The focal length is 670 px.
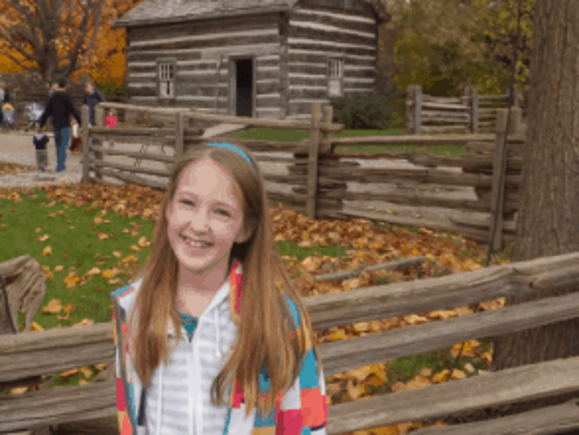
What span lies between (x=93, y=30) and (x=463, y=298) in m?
23.6

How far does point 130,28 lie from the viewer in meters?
25.0

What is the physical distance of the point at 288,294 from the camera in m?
1.84

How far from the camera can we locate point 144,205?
394 inches

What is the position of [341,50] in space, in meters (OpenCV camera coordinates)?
(1.86, -6.10, 24.20)

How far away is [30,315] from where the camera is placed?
10.2ft

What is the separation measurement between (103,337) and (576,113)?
7.72 feet

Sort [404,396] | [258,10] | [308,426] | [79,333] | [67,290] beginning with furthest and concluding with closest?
1. [258,10]
2. [67,290]
3. [404,396]
4. [79,333]
5. [308,426]

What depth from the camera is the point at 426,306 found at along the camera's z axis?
9.96 feet

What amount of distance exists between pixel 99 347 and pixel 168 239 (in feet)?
3.27

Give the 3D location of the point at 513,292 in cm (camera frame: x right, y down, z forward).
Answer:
(98, 32, 315)

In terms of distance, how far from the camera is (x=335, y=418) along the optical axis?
2986 mm

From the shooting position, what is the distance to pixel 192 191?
1.67 metres

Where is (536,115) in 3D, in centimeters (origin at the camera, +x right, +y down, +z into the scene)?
(120, -51, 340)

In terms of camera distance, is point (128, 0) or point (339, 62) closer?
point (339, 62)

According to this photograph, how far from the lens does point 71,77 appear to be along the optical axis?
25528 mm

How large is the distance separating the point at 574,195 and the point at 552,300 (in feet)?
1.66

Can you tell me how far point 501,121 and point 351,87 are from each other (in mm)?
18210

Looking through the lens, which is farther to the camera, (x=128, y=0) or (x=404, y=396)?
(x=128, y=0)

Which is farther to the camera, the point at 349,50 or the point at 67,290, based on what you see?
the point at 349,50

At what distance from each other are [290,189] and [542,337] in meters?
6.34

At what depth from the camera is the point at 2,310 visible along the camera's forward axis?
8.84 feet

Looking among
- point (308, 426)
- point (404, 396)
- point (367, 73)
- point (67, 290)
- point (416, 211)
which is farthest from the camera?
point (367, 73)
